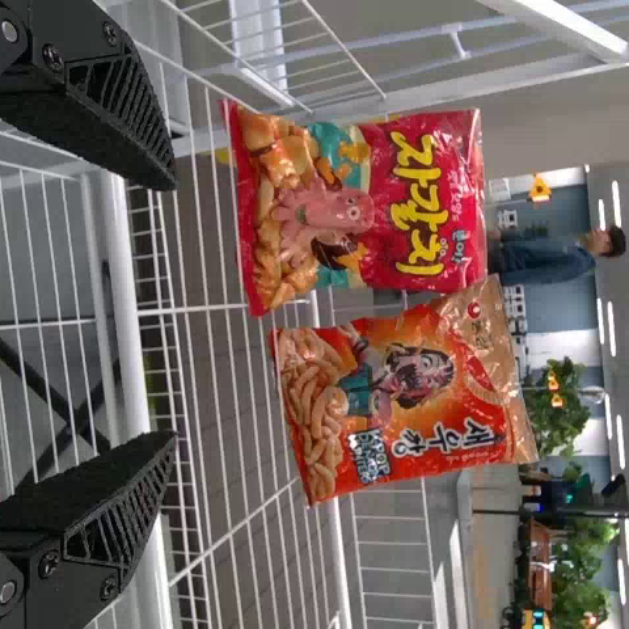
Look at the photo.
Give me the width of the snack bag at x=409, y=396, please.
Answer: 14.6 cm
